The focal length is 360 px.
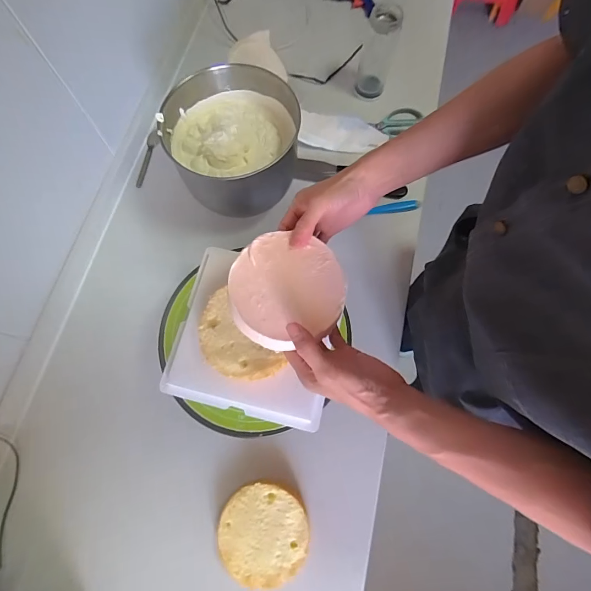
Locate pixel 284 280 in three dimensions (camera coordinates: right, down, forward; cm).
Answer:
(-1.4, -1.8, 44.0)

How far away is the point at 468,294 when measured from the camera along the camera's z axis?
38.2cm

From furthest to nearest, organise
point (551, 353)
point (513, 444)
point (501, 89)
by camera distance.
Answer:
point (501, 89) > point (513, 444) > point (551, 353)

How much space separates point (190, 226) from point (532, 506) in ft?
2.257

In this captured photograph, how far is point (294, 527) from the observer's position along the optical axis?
577 millimetres

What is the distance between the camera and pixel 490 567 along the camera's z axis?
4.281ft

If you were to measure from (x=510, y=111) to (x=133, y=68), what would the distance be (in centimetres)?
117.7

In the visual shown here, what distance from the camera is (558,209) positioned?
0.261 metres

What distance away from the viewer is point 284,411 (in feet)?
1.702

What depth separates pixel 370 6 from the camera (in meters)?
0.961

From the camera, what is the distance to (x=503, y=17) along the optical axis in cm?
203.6

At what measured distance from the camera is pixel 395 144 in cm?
43.9

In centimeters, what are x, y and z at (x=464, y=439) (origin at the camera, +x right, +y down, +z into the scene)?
(16.0, 13.7, 35.2)

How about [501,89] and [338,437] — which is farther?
[338,437]

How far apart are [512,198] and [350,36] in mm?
818

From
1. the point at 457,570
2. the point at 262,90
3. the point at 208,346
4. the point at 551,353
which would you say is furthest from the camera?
the point at 457,570

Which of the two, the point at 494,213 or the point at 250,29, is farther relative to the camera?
the point at 250,29

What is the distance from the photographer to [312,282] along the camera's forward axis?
44.4cm

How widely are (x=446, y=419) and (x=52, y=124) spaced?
2.493 ft

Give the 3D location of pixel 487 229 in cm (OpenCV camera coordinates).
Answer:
(18.9, -6.6, 36.3)

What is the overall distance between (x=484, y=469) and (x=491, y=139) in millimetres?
351

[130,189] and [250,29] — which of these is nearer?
[130,189]

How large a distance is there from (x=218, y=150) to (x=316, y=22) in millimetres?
616
